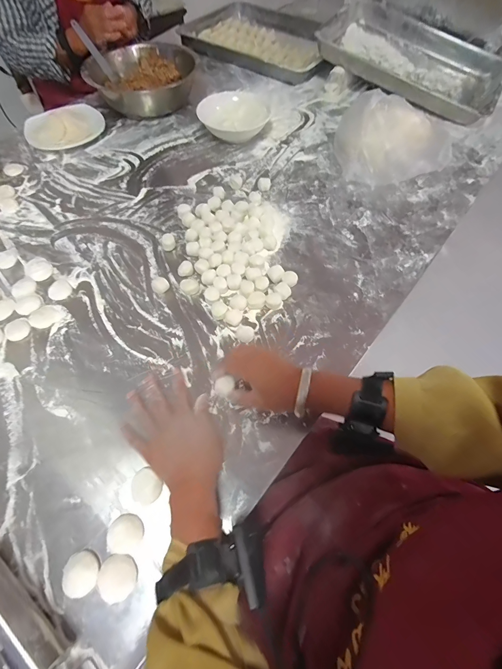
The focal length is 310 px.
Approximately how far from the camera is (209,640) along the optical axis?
0.230m

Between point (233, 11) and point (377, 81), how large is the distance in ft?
2.221

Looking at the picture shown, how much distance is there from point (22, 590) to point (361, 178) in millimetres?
831

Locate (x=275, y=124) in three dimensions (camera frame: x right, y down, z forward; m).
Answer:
(0.060, -0.524, 0.763)

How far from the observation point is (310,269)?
0.541 meters

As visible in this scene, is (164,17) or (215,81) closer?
(215,81)

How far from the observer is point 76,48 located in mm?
782

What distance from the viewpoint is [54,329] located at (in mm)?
479

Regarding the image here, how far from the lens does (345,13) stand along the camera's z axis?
832 millimetres

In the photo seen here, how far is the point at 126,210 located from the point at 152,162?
164mm

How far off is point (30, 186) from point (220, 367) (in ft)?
2.025

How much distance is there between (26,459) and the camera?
0.390m

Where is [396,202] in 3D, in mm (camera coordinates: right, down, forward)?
(297, -269, 623)

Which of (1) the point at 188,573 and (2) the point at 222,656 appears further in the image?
(1) the point at 188,573

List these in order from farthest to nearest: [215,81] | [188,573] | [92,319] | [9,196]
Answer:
1. [215,81]
2. [9,196]
3. [92,319]
4. [188,573]

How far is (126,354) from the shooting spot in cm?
46.1

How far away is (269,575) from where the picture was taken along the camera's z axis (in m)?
0.383

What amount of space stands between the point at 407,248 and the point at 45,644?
71.6cm

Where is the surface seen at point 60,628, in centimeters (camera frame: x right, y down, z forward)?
(-19.5, 30.3, 31.4)

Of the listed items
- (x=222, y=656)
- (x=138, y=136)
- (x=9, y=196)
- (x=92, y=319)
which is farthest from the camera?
(x=138, y=136)

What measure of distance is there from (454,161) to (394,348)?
1944 mm

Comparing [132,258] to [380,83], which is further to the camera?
[380,83]

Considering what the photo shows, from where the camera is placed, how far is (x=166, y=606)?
0.258 m
